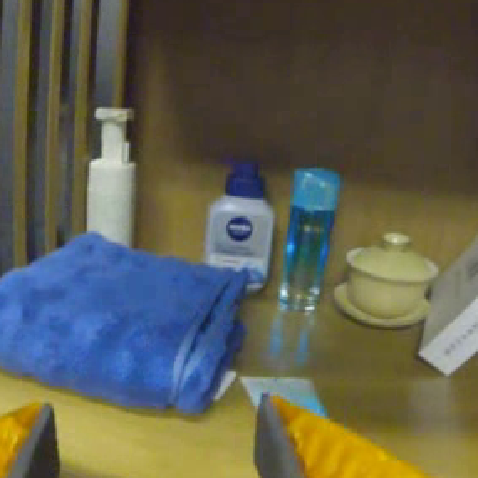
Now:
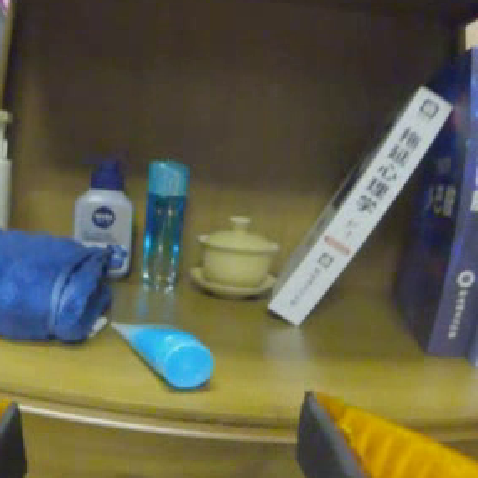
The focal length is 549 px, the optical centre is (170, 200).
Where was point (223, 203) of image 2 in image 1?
[377, 207]
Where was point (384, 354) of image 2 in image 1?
out of view
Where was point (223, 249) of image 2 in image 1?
[374, 276]
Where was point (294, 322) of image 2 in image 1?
[444, 372]
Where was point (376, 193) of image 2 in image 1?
out of view
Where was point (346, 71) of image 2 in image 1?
out of view
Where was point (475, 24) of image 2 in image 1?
out of view
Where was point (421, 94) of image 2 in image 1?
out of view
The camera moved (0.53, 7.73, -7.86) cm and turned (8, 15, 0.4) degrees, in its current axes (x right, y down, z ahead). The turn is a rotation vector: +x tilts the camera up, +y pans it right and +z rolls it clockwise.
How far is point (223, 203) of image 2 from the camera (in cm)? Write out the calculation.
In image 1: (377, 207)
Lens distortion: too large to triangulate
Depth by eye ≈ 61.4 cm
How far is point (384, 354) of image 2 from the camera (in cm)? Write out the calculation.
In image 1: out of view, so can't triangulate
Depth by eye ≈ 38.2 cm
